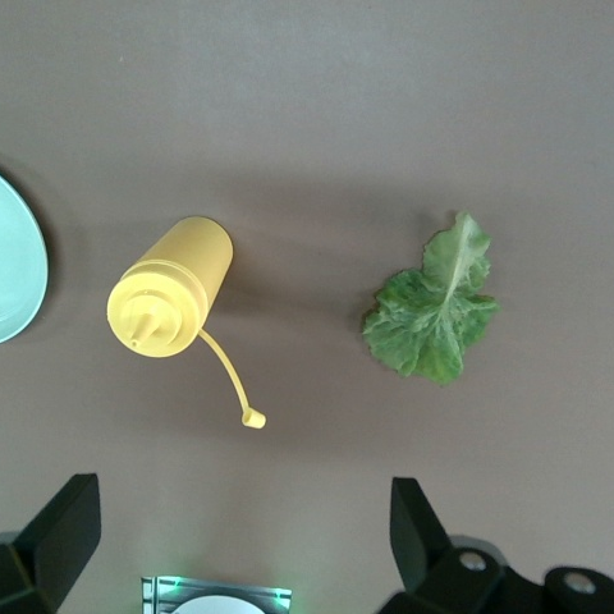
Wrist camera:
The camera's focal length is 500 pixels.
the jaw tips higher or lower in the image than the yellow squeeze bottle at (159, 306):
Lower.
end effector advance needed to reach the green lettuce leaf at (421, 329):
31.5 centimetres.
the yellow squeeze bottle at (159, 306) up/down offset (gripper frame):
Up by 4.4 centimetres.
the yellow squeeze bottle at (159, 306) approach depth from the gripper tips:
15.6 centimetres.
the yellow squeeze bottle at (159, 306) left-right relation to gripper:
Left.
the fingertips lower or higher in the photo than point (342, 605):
Higher.
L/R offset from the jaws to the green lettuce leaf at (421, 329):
Right by 14.7 centimetres.
